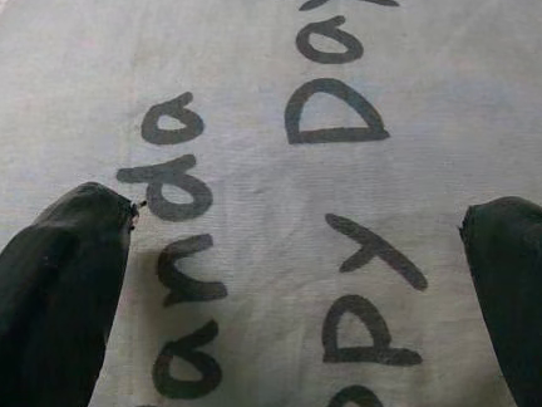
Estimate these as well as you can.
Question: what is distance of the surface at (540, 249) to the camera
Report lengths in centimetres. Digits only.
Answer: 7.8

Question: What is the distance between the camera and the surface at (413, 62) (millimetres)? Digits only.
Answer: 140

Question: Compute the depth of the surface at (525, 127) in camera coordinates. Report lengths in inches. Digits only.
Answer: 5.2

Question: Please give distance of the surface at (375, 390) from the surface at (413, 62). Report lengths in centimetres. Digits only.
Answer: 8.5

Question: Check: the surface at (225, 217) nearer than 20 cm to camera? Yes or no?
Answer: yes

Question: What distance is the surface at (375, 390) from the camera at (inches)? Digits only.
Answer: 4.6

